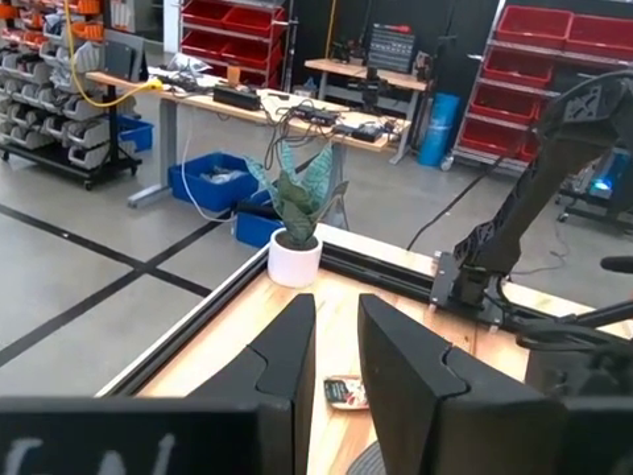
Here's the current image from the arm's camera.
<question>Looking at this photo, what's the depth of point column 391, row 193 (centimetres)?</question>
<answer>Depth: 378.1 centimetres.</answer>
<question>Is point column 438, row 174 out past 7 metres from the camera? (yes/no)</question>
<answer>No.</answer>
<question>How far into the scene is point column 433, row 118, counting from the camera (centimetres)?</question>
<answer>About 443.5 centimetres from the camera.</answer>
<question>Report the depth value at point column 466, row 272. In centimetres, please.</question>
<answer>Maybe 75.8 centimetres.</answer>
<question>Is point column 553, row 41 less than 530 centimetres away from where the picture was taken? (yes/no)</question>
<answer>Yes.</answer>
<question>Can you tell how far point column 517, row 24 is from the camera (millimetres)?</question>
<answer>Approximately 3908 millimetres.</answer>
